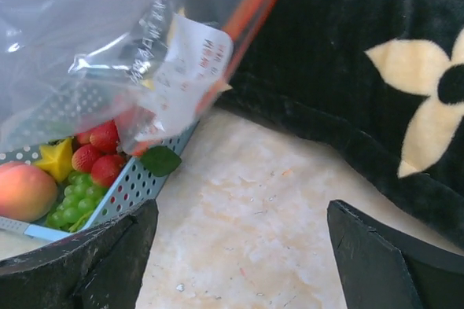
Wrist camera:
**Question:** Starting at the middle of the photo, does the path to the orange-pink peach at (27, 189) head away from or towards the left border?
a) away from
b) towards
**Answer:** b

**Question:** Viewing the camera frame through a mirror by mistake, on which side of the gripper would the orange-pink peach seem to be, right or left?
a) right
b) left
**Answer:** a

